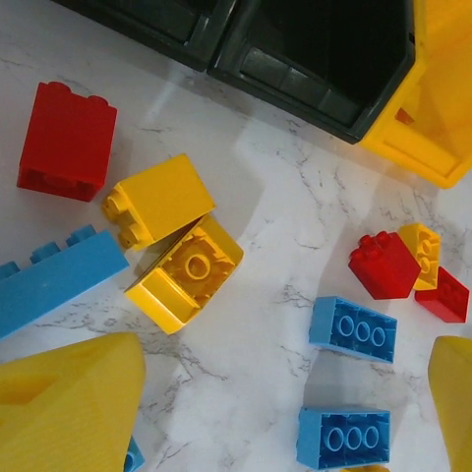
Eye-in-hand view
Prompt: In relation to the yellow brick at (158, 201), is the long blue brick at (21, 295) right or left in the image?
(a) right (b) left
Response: (b)

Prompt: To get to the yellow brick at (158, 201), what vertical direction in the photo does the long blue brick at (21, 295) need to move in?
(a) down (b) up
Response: (b)

